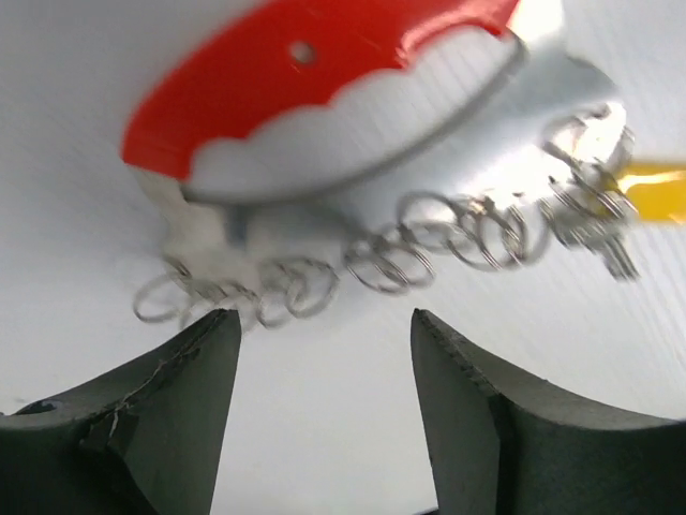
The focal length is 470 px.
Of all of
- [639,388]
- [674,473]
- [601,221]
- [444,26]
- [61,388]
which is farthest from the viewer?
[639,388]

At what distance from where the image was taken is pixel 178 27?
0.113 metres

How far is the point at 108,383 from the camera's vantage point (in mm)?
84

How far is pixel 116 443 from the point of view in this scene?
0.064 metres

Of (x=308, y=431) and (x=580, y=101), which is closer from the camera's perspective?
(x=580, y=101)

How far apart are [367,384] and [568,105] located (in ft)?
0.491

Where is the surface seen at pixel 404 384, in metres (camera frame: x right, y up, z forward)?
(0.030, -0.063, 0.230)

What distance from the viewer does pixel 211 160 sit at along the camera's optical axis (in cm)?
13.8

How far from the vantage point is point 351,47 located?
0.384ft

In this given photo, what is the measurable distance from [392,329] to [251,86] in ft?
0.387

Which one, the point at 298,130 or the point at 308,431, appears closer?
the point at 298,130

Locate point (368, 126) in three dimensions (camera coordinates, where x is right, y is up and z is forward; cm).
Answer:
(0.7, 3.8, 13.5)

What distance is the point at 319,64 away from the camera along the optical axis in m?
0.119

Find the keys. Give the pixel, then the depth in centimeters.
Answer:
(383, 259), 17.1 centimeters

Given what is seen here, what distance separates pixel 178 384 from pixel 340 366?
0.432 ft

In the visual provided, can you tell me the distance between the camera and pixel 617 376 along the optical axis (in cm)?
24.1

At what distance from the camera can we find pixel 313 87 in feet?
0.403

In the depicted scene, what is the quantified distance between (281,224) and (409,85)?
0.060m

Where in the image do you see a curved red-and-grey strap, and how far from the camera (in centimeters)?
(317, 87), 12.3 centimeters
